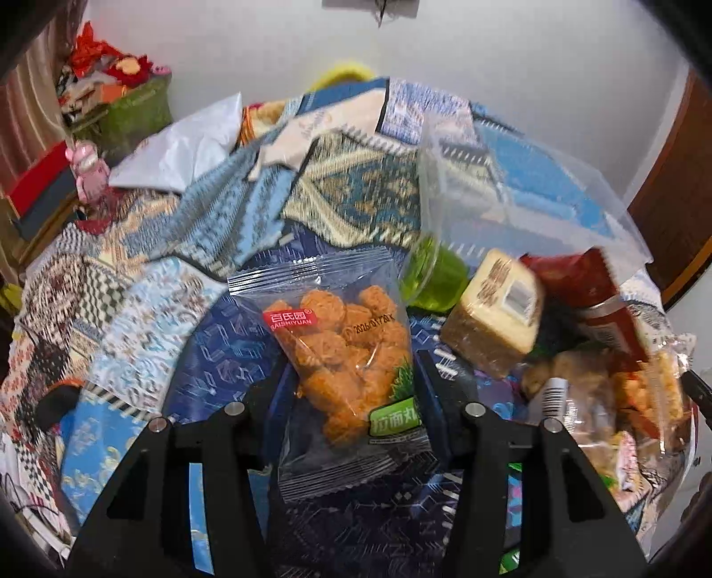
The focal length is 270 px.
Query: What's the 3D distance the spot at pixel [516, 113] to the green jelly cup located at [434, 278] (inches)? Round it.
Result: 58 inches
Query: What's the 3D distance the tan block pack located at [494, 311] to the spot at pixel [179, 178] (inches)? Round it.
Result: 28 inches
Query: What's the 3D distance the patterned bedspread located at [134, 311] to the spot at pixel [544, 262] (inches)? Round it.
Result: 13 inches
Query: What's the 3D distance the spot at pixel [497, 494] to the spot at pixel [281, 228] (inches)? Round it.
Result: 8 inches
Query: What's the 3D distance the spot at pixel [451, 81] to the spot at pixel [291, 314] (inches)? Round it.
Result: 55 inches
